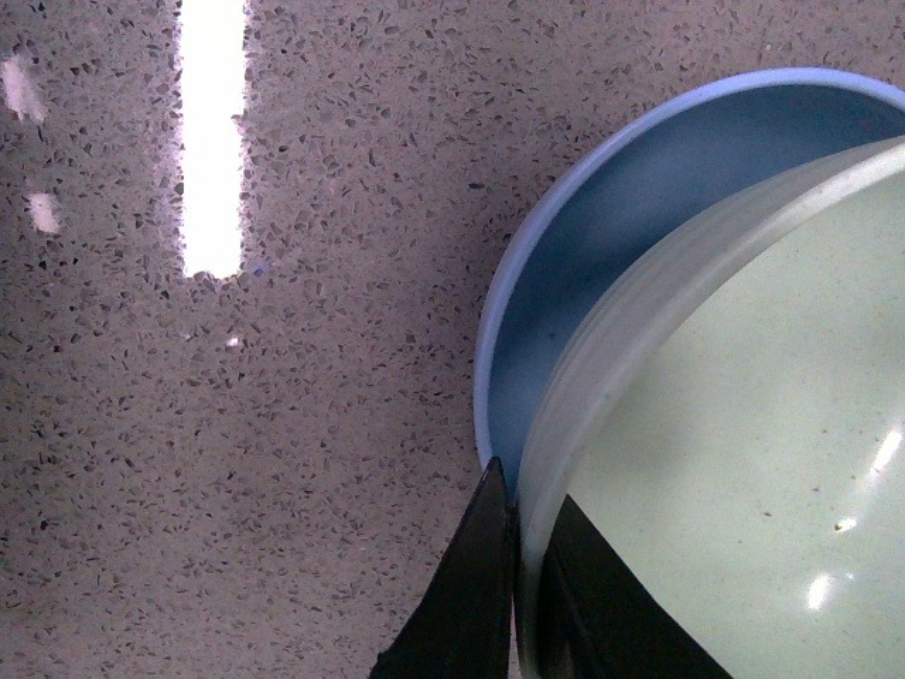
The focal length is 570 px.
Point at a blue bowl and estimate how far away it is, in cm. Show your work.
Pixel: (825, 119)
Edges: (473, 395), (826, 69)
Apparent size = sqrt((826 - 473)^2 + (395 - 69)^2) = 481 px
Actual size: about 9.8 cm
Distance from the camera = focal length * actual size / apparent size = 570 * 9.8 / 481 = 11.6 cm
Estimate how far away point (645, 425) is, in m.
0.124
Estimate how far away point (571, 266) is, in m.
0.148
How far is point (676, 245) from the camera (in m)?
0.084
